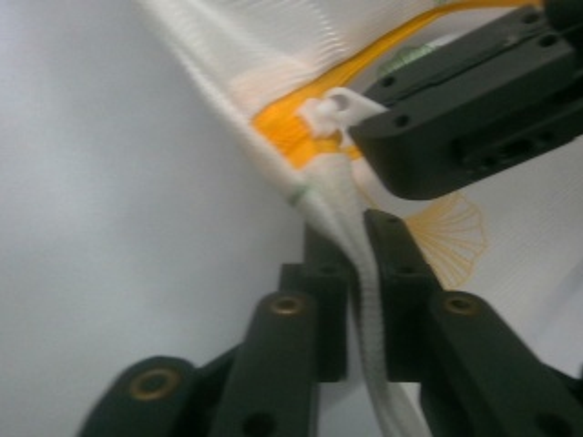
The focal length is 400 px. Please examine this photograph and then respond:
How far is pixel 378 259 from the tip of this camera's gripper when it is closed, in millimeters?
29

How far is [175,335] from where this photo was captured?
121mm

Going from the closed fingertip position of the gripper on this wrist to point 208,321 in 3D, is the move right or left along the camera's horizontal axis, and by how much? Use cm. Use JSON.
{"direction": "left", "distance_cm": 4.2}

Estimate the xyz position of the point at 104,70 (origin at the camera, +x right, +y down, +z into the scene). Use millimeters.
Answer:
(-60, -48, 130)

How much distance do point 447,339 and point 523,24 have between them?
2.87 inches

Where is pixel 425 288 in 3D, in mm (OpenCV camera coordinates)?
(26, 14, 75)

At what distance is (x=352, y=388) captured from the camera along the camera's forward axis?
0.395 ft

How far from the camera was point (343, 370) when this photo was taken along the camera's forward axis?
79 millimetres

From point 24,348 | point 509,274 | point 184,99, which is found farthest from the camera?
point 509,274

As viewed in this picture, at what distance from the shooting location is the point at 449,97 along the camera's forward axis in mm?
69

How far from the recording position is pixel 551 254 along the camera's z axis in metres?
0.173

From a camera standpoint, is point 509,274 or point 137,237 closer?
point 137,237

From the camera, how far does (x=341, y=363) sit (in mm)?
78

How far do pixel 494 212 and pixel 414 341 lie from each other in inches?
4.35

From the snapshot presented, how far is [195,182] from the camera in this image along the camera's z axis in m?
0.131

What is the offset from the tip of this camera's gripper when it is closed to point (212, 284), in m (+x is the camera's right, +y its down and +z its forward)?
(-0.041, 0.013, 0.014)

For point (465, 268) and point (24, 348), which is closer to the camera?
point (24, 348)

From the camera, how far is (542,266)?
0.558 feet

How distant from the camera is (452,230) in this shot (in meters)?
0.156

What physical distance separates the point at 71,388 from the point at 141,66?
100mm

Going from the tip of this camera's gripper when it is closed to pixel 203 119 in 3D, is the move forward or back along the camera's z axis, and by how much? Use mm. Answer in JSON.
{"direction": "forward", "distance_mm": 23}

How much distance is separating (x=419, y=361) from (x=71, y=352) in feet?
0.310

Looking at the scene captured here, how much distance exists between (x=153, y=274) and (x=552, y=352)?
0.167m

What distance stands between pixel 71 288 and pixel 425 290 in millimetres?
98

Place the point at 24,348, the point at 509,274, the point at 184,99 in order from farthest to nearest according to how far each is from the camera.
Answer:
1. the point at 509,274
2. the point at 184,99
3. the point at 24,348

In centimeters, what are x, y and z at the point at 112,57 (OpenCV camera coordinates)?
(-5.8, -5.2, 13.1)

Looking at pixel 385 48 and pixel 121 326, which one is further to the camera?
pixel 385 48
